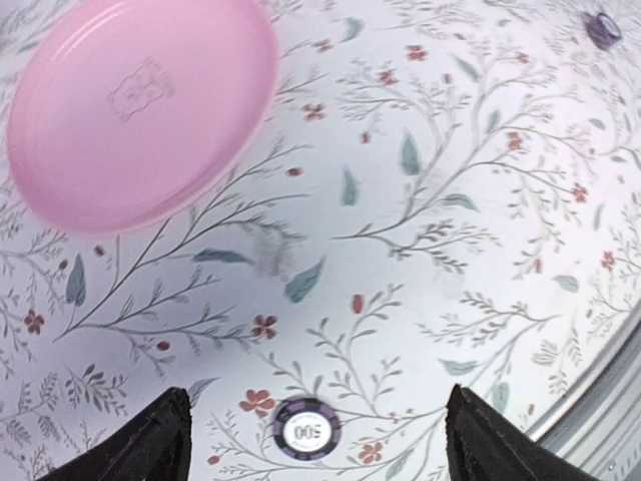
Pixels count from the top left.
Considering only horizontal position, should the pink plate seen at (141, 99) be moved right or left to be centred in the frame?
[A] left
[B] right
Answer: [B]
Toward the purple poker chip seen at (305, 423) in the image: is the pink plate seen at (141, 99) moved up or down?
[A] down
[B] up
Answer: [A]
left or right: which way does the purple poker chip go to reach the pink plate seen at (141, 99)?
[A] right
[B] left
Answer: [B]
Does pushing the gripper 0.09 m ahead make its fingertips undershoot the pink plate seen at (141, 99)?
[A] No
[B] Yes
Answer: [B]
